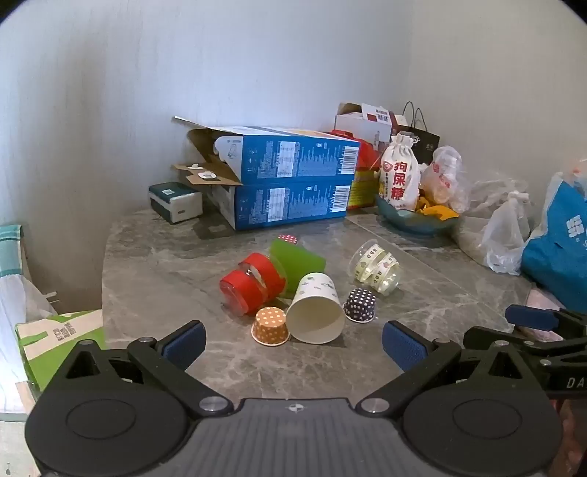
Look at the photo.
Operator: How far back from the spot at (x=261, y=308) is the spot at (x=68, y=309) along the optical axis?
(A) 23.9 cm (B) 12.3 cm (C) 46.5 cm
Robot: A
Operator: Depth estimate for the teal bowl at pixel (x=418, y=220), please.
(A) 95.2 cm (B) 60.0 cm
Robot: B
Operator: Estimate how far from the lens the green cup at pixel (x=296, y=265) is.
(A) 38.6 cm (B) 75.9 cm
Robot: A
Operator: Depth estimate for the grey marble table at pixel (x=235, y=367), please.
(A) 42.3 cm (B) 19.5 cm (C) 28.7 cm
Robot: C
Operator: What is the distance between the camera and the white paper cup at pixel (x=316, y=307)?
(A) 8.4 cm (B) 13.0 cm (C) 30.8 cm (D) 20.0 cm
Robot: C
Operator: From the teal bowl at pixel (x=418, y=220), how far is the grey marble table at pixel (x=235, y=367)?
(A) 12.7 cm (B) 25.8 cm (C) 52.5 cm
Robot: C
